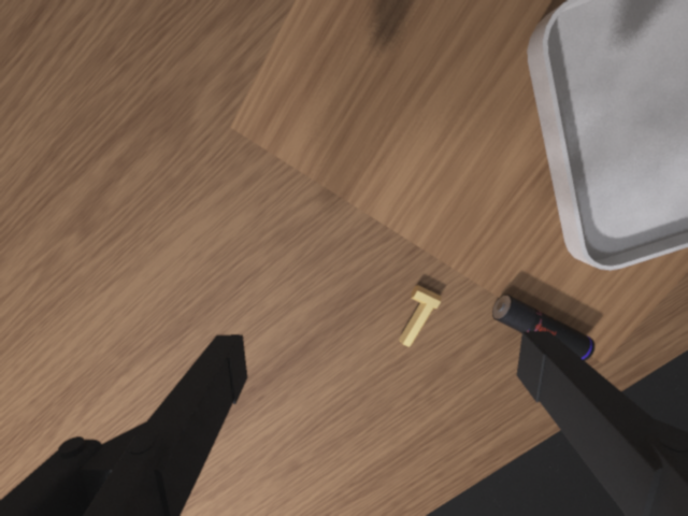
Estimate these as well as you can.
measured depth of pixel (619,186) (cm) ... 22
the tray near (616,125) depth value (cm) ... 21
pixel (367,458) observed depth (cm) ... 28
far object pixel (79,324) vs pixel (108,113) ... pixel (79,324)
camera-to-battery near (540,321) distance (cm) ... 23
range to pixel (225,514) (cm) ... 29
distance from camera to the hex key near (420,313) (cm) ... 24
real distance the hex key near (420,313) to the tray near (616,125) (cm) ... 16
